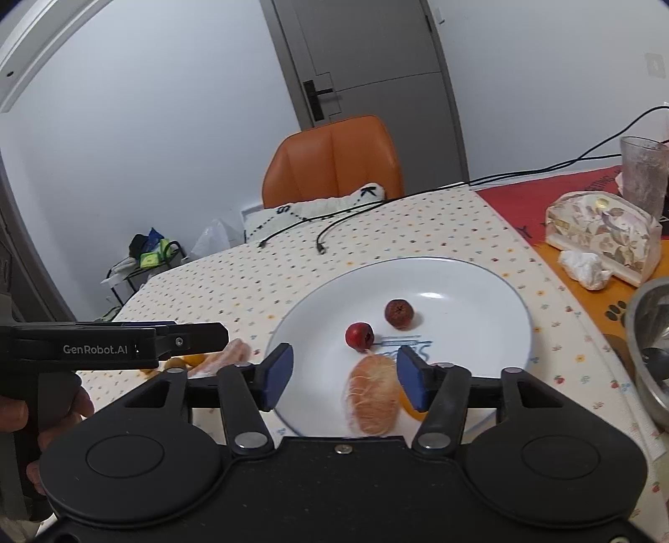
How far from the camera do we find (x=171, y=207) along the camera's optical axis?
1770 mm

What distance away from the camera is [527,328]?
0.609 ft

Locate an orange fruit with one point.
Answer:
(412,411)

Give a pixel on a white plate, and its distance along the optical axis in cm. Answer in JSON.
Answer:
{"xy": [480, 284], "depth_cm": 25.3}

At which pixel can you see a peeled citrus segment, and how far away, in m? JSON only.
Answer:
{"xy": [371, 395], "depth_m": 0.201}

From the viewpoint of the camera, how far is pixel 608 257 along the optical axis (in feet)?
0.774

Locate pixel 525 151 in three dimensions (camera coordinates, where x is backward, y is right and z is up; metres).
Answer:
(-1.001, 0.709, 0.484)

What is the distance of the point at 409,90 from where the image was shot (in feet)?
4.866

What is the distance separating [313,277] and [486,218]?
26.0 centimetres

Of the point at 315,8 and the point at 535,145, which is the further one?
the point at 315,8

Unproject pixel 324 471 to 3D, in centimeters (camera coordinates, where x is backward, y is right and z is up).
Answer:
(-4.9, -0.4, -3.6)

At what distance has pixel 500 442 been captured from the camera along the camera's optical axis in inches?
2.04

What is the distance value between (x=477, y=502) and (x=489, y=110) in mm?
1509

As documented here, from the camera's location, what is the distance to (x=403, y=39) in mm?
1328

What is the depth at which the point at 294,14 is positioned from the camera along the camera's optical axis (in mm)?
1233

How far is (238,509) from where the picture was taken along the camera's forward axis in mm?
38

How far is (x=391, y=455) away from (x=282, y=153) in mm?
1047

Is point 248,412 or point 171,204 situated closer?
point 248,412

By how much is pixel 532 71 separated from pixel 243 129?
1.475 meters

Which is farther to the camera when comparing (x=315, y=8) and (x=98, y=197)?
(x=98, y=197)
